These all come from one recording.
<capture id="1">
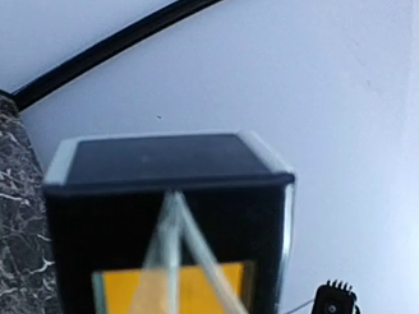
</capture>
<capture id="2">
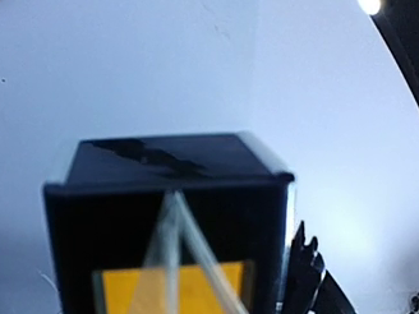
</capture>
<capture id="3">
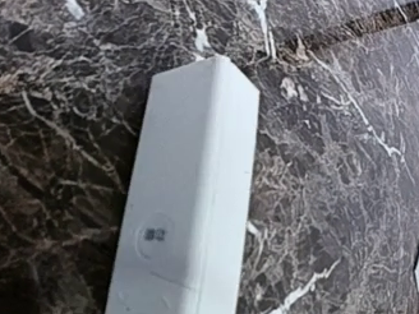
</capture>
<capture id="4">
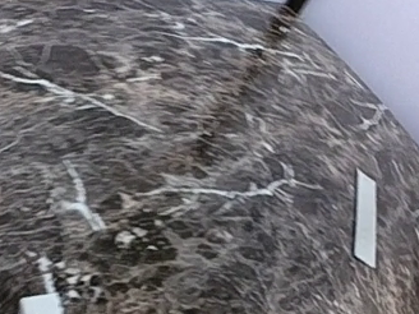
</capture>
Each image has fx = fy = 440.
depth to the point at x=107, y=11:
21.0 inches
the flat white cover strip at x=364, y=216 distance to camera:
19.3 inches
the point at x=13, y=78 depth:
14.9 inches
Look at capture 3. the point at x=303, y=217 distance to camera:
8.2 inches
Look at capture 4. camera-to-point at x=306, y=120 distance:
22.6 inches
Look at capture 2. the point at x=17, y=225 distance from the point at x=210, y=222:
29.6 inches
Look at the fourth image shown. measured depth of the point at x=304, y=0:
36.5 inches
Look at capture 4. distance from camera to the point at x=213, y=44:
23.4 inches
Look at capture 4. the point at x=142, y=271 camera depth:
12.2 inches
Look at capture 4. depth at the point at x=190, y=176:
15.7 inches
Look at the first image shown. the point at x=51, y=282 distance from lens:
23.1 inches
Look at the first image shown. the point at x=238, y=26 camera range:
32.6 inches
